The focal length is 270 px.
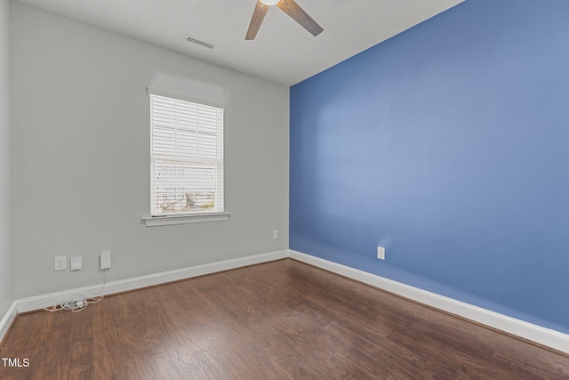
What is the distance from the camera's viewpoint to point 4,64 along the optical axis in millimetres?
2023

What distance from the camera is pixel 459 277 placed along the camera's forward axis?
2318 mm

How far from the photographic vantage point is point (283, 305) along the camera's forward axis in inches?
96.8

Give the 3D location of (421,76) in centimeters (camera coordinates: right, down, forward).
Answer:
(131, -108, 258)

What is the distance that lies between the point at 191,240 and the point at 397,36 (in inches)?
125

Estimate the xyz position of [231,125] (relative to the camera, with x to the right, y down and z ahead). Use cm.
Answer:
(-69, -85, 351)

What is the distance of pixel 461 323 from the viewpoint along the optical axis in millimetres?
2160

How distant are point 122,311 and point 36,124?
1.77m

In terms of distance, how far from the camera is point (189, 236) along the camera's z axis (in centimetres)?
319

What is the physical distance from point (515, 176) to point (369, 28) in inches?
72.1

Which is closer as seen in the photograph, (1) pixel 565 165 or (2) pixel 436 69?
(1) pixel 565 165

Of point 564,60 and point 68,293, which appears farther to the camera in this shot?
point 68,293

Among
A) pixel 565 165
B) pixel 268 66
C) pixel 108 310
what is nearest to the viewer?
pixel 565 165

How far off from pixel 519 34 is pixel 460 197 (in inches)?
50.3

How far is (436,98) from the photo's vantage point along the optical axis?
2.47m

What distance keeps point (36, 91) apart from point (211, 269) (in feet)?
7.95

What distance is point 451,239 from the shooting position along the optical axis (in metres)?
2.38

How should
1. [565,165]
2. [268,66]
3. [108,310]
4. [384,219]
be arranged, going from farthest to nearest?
[268,66] → [384,219] → [108,310] → [565,165]

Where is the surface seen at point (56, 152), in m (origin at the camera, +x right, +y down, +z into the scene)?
(-2.04, -0.33, 2.41)

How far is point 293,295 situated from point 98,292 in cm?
189

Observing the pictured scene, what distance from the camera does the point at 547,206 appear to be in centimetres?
189

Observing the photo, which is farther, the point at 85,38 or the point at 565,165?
the point at 85,38

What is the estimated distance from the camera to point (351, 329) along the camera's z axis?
205 centimetres
